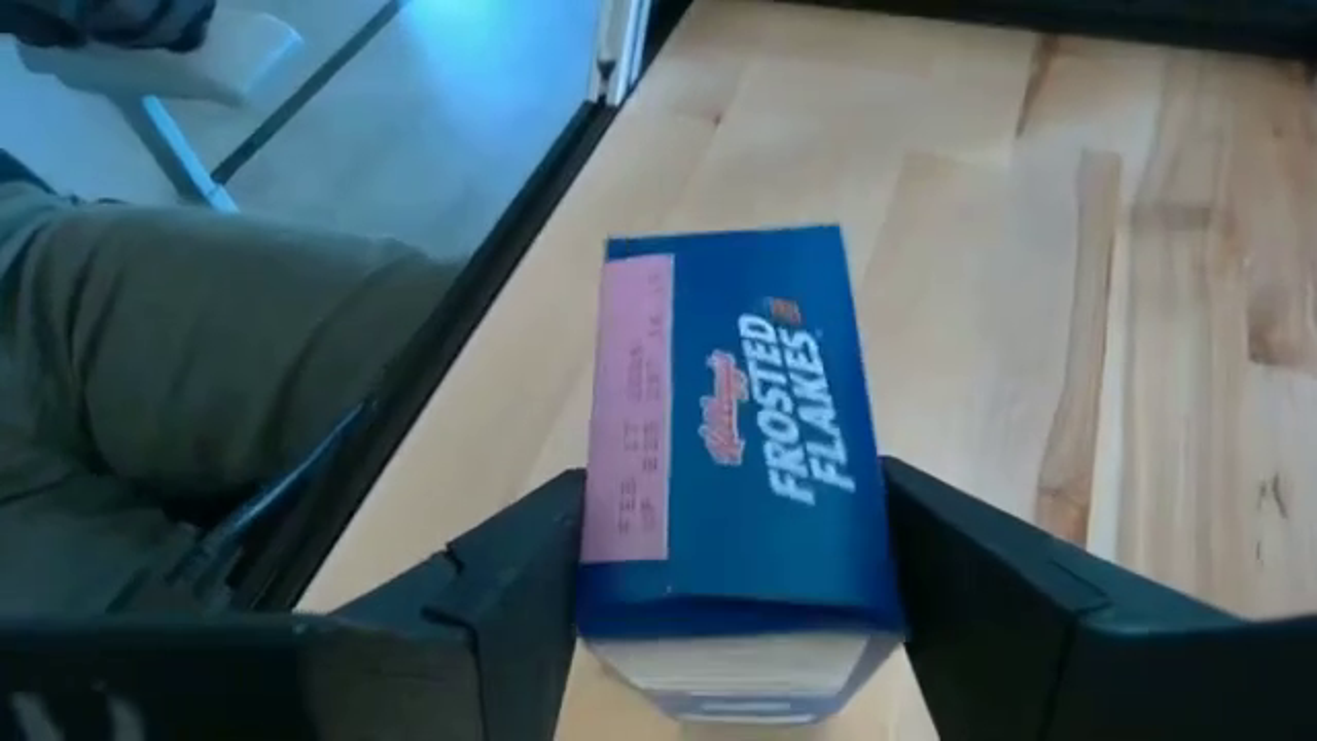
The span of the narrow printed panel seen at x=632, y=412 from edge to edge is 1.1 cm.
Measured from the camera, the narrow printed panel seen at x=632, y=412 is 9.9 cm away.
